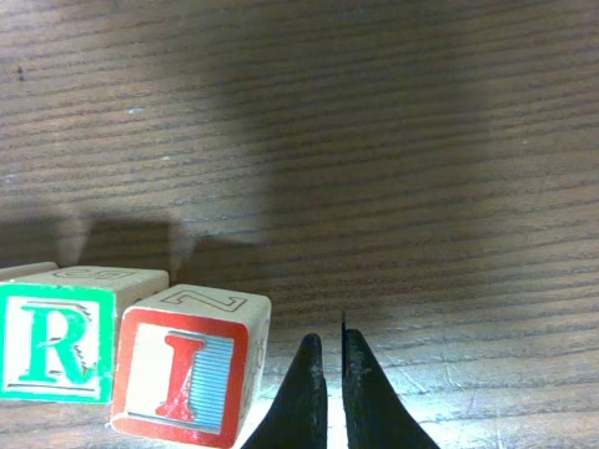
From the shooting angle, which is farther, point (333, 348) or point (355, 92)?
point (355, 92)

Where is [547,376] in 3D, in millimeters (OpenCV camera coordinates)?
(73, 44, 114)

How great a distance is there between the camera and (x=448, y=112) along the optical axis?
11.6 cm

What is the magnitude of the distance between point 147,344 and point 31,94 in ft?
0.296

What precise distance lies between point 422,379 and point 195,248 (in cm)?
7.8

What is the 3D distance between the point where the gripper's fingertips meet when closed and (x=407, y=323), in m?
0.035

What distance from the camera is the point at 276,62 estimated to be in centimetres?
12.1

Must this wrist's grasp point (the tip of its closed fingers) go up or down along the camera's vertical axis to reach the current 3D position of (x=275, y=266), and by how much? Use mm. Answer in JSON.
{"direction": "up", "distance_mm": 22}

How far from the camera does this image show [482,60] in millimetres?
115

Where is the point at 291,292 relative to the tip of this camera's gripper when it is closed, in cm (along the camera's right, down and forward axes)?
(-0.8, -1.4, 2.7)

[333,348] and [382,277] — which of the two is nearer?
[333,348]

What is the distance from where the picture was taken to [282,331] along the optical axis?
12.2cm

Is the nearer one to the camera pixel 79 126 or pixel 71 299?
pixel 71 299

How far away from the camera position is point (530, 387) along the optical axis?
114 mm

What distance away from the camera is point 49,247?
0.130 metres

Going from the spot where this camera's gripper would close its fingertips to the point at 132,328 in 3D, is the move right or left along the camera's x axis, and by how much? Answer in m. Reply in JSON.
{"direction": "left", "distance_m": 0.044}

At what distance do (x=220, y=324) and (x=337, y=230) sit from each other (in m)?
0.045

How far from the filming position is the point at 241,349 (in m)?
0.093

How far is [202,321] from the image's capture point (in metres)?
0.093

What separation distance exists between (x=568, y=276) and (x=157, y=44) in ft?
0.461

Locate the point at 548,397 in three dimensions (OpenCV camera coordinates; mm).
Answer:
(73, 51, 114)

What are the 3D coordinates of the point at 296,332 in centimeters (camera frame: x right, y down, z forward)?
(-0.1, 3.2, 12.2)

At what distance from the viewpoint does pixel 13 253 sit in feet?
0.430

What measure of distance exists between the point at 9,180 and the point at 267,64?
0.289 feet
